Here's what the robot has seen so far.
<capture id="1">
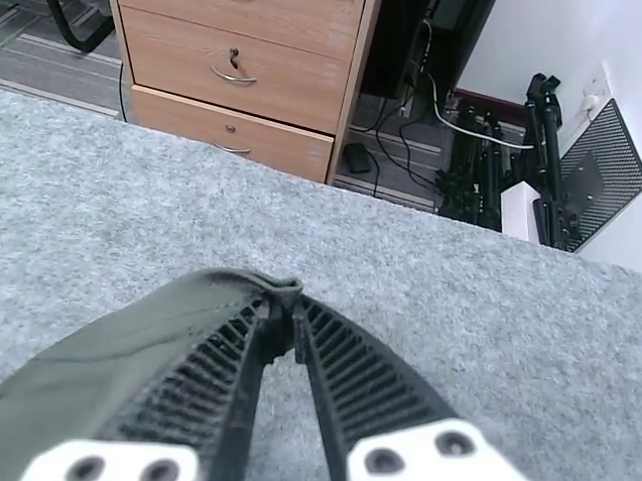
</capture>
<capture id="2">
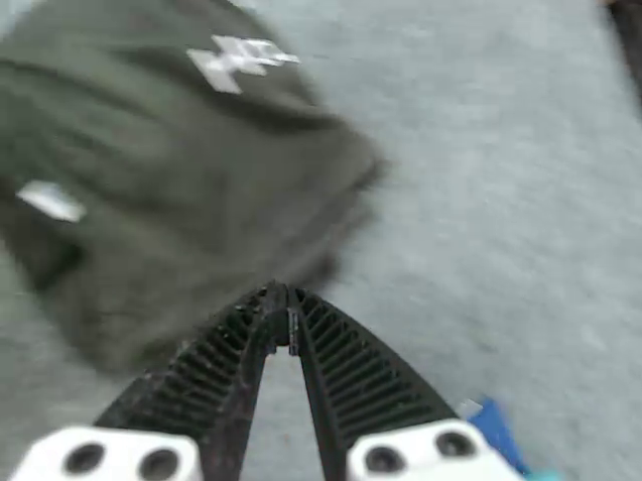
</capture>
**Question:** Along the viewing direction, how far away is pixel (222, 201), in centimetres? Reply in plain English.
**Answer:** The camera is separated from pixel (222, 201) by 23.8 cm.

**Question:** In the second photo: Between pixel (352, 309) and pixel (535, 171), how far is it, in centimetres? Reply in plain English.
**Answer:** The 3D distance between pixel (535, 171) and pixel (352, 309) comes to 14.5 cm.

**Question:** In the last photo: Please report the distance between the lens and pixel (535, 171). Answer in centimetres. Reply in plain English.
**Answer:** Relative to the camera, pixel (535, 171) sits at a depth of 29.1 cm.

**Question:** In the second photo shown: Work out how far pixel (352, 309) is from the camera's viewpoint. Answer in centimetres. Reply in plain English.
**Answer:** Pixel (352, 309) lies at roughly 26.8 cm from the camera.

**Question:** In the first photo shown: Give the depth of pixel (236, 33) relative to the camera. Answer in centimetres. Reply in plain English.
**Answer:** Looking through the camera, pixel (236, 33) is about 81.5 cm away.

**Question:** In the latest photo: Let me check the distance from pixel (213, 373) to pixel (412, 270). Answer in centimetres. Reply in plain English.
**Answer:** Pixel (412, 270) lies at a distance from pixel (213, 373) of about 19.6 cm.

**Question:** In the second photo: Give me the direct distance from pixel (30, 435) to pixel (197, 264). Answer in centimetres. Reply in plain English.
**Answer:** Pixel (30, 435) and pixel (197, 264) sit about 12.0 cm from each other.

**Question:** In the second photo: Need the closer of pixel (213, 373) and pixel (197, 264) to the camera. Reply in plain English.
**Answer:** Of pixel (213, 373) and pixel (197, 264), the one in front from the camera's view is pixel (213, 373).

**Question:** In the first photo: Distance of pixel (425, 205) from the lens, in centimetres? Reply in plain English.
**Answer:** From where the picture was taken, pixel (425, 205) is about 118.0 cm away.

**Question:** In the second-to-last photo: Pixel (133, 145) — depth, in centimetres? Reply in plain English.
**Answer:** The estimated depth of pixel (133, 145) from the camera is 26.3 cm.

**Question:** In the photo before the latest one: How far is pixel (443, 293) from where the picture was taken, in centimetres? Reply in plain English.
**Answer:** The photo places pixel (443, 293) at a depth of 22.8 cm.

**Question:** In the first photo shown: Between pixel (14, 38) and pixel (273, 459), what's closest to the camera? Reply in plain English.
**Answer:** Between pixel (14, 38) and pixel (273, 459), the one that comes first in depth is pixel (273, 459).

